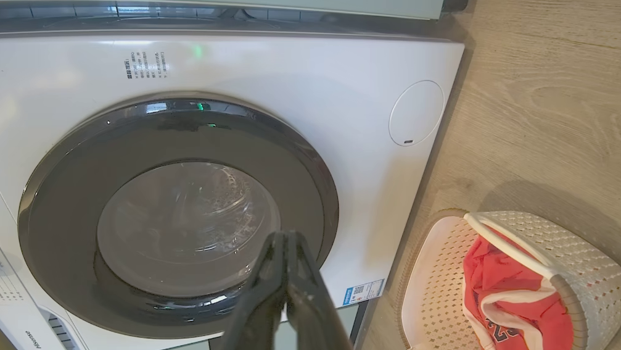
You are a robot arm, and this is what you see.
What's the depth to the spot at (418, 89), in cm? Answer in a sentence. From the look of it, the spot at (418, 89) is 52.9cm from the camera.
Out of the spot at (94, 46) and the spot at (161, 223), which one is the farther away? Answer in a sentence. Of the spot at (94, 46) and the spot at (161, 223), the one farther from the camera is the spot at (161, 223).
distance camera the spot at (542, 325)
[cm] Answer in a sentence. The spot at (542, 325) has a depth from the camera of 38.5cm.
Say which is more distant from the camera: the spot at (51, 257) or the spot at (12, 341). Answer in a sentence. Ranking the spot at (51, 257) and the spot at (12, 341) by depth, the farther comes out as the spot at (12, 341).
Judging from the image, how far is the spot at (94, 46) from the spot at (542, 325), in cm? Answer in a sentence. In the real scene, the spot at (94, 46) and the spot at (542, 325) are separated by 64.3cm, point to point.
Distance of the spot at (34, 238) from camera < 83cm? yes
